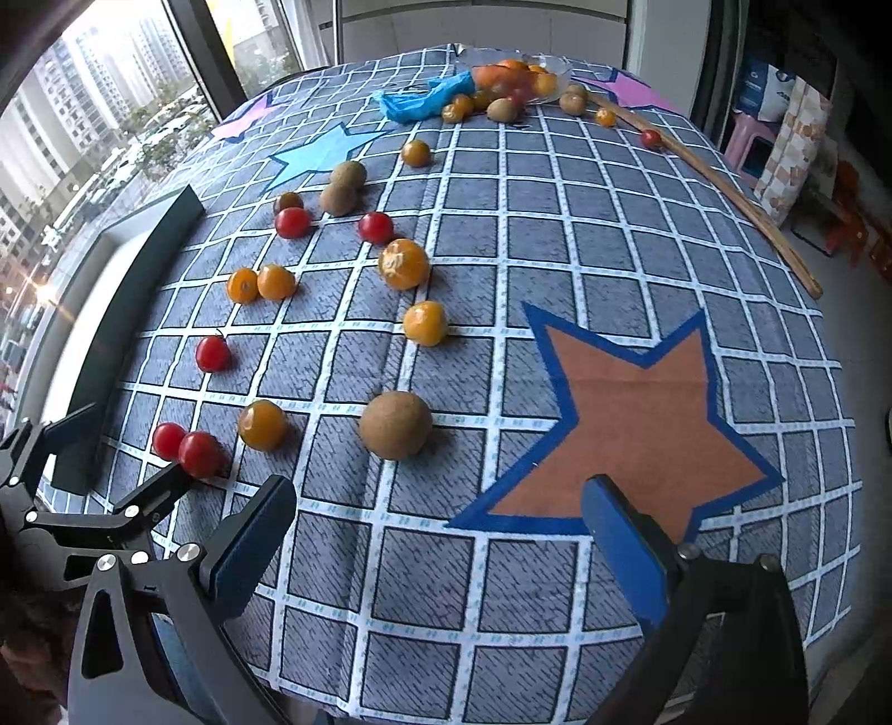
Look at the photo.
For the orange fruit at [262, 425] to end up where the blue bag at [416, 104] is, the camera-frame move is 2.1 inches to the right, 10.8 inches up and 4.4 inches forward.
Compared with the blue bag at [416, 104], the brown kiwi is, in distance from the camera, closer.
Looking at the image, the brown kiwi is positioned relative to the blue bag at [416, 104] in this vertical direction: down.
